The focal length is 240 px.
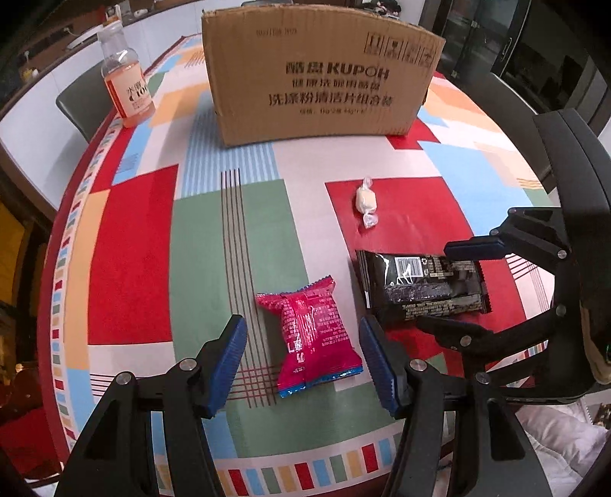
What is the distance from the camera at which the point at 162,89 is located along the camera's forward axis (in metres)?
0.310

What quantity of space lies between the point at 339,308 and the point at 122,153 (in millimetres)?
334

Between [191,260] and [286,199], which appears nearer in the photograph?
[191,260]

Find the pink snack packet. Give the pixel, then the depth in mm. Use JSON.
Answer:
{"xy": [313, 329], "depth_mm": 130}

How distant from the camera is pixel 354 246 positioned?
7.33 inches

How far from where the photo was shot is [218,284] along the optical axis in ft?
0.549

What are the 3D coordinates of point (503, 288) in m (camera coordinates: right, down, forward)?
(0.209, 0.030, 0.176)

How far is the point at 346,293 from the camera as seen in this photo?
170 millimetres

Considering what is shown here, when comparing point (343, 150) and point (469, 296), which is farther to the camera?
point (343, 150)

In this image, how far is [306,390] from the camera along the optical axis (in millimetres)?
140

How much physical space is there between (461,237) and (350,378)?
6.82 inches

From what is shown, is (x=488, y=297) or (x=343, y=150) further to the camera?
(x=343, y=150)

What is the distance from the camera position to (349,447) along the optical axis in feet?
0.402

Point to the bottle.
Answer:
[128, 82]

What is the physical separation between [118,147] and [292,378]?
0.367 meters

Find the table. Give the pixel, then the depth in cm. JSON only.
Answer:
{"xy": [130, 260], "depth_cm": 16.9}

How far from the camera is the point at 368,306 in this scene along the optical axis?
0.159m

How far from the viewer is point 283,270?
175 mm

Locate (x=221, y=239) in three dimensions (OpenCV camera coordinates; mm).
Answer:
(-66, -16, 182)

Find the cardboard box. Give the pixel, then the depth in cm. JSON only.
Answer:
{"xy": [317, 77], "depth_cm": 16.4}

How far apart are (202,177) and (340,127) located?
0.156 metres
